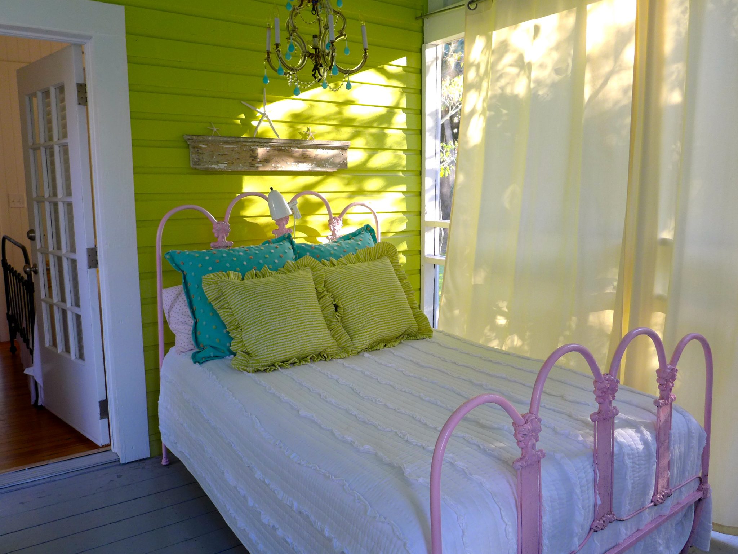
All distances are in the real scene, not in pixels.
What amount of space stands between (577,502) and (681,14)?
1.95 m

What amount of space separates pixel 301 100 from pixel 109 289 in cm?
145

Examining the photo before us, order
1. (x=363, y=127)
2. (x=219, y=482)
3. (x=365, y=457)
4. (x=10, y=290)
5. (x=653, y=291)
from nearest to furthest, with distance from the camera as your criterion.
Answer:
(x=365, y=457), (x=219, y=482), (x=653, y=291), (x=363, y=127), (x=10, y=290)

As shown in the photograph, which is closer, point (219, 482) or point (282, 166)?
point (219, 482)

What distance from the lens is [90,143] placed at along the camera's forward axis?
9.32 ft

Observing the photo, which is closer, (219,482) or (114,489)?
(219,482)

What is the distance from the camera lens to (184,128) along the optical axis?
2971mm

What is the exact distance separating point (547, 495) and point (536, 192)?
5.96ft

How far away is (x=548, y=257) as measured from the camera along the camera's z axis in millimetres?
2975

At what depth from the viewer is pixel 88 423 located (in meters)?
3.17

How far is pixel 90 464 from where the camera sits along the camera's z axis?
9.57 feet

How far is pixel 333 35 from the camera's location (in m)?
1.88

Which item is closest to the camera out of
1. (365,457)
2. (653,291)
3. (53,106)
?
(365,457)

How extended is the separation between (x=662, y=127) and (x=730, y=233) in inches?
20.5

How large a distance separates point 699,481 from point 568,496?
2.42ft

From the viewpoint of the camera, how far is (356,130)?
362 cm

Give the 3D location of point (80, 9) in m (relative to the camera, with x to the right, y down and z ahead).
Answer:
(-1.28, -1.18, 2.63)

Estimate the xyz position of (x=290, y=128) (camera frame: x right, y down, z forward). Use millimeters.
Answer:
(-439, -832, 3332)

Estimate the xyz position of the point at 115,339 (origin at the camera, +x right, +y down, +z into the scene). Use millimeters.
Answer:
(-1225, 301, 2879)

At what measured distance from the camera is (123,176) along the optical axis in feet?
9.20

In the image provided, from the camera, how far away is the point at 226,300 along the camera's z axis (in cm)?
253

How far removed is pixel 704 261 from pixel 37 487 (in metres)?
3.05

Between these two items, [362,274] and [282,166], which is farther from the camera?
[282,166]
